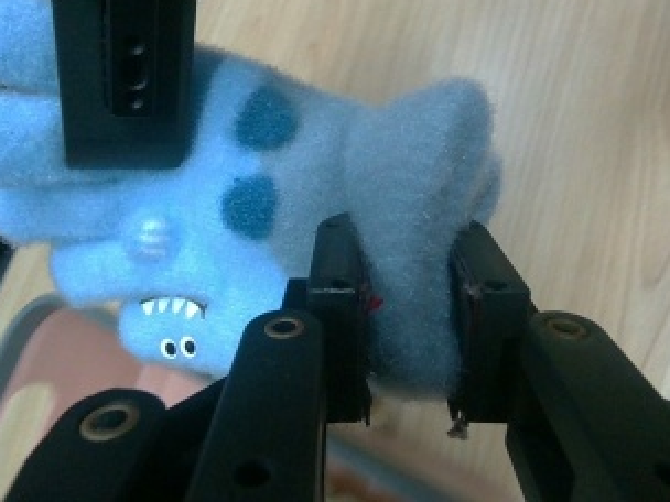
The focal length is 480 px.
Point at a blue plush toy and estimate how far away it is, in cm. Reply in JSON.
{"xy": [250, 194], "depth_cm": 10.1}
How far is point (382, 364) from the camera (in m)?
0.085
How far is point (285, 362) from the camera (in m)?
0.062
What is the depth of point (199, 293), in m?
0.114
